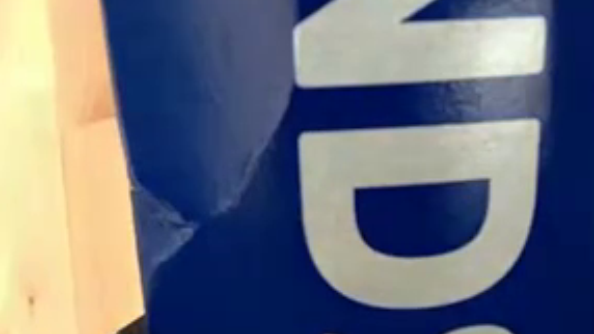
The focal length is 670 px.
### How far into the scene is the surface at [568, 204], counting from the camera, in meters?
0.061m

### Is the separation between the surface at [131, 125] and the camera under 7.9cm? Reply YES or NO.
YES

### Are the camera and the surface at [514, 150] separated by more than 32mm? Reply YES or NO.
YES

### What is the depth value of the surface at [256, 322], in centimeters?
6.2cm

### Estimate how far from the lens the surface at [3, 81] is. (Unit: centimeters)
40.7cm

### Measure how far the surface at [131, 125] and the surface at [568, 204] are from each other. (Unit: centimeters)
4.0cm

